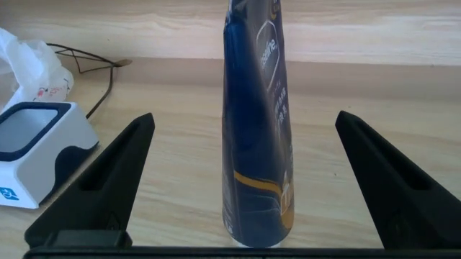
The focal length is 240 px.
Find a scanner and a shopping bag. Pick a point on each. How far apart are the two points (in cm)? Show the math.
Scanner: at (32, 151), depth ≈ 24.3 cm
Shopping bag: at (29, 65), depth ≈ 40.5 cm
Gap in the image plane ≈ 19.6 cm
Depth gap = 40.5 - 24.3 = 16.2 cm
Distance = √(gap in the image plane² + depth gap²) = √(19.6² + 16.2²) = 25.4 cm
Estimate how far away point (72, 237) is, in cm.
6.0
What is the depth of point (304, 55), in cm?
46.6
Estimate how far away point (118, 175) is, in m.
0.08
